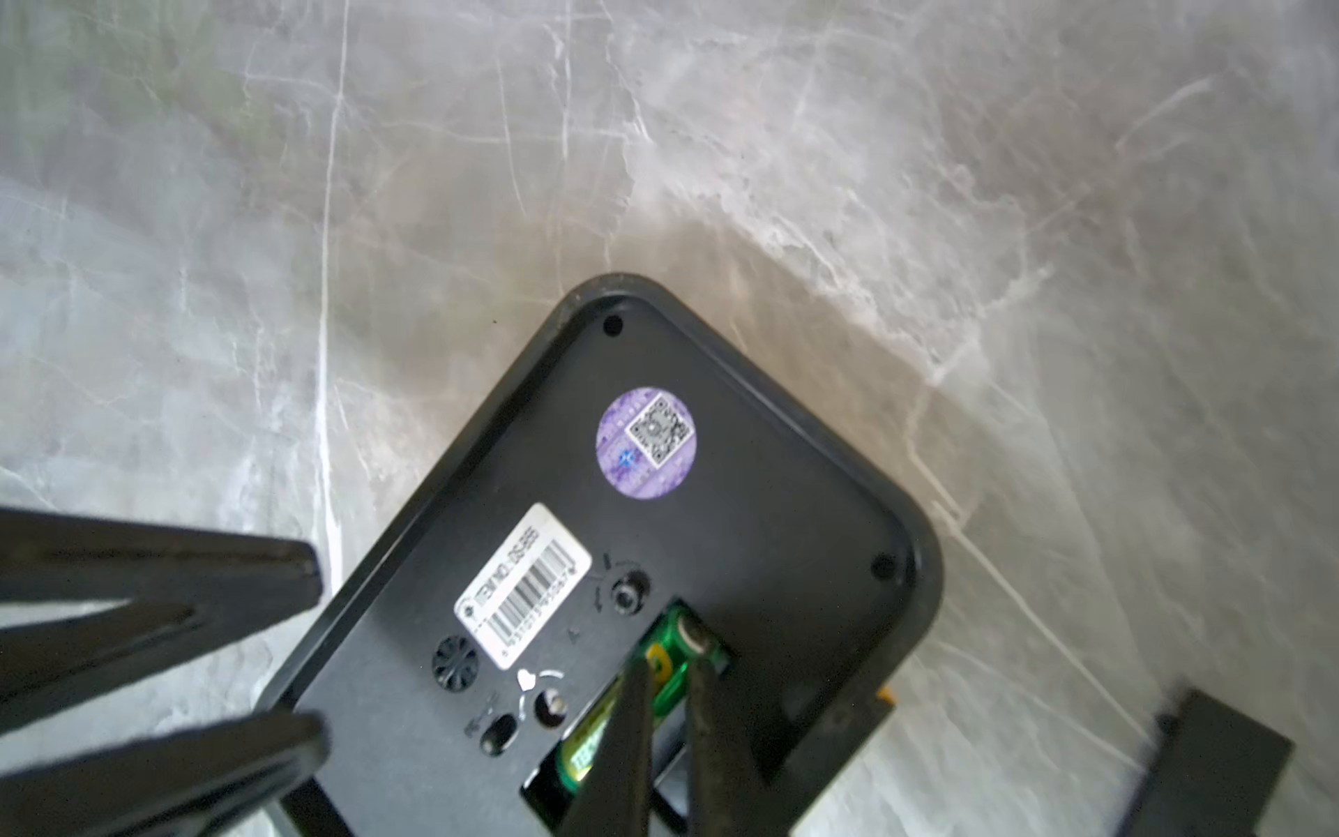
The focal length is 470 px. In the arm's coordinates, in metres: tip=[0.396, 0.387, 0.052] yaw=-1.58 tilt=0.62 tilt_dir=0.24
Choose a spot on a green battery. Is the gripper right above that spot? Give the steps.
Green battery: pixel (685, 643)
Spot straight below the gripper: (671, 680)
Gap right in the image ≈ 0.003 m
Gap up in the image ≈ 0.007 m
Image right, in the arm's axes = (cos(yaw), sin(yaw)) = (cos(-1.58), sin(-1.58)) = (-0.009, -1.000)
Image up, in the arm's axes = (-sin(yaw), cos(yaw)) = (1.000, -0.009)
Move = gap right · image right + gap up · image up = 0.003 · (-0.009, -1.000) + 0.007 · (1.000, -0.009) = (0.007, -0.003) m
Target = tip + move = (0.396, 0.387) + (0.007, -0.003) = (0.403, 0.384) m
Length of the move = √(0.007² + (-0.003)²) = 0.008 m
Lined up (within 0.02 m)? 0.008 < 0.02, so yes
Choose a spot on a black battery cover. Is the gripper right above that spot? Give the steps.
Black battery cover: pixel (1204, 768)
Spot straight below the gripper: (671, 680)
Gap right in the image ≈ 0.118 m
Gap up in the image ≈ -0.022 m
Image right, in the arm's axes = (cos(yaw), sin(yaw)) = (cos(-1.58), sin(-1.58)) = (-0.009, -1.000)
Image up, in the arm's axes = (-sin(yaw), cos(yaw)) = (1.000, -0.009)
Move = gap right · image right + gap up · image up = 0.118 · (-0.009, -1.000) + (-0.022) · (1.000, -0.009) = (-0.023, -0.118) m
Target = tip + move = (0.396, 0.387) + (-0.023, -0.118) = (0.373, 0.269) m
Length of the move = √((-0.023)² + (-0.118)²) = 0.120 m
Lined up (within 0.02 m)? 0.120 ≥ 0.02, so no
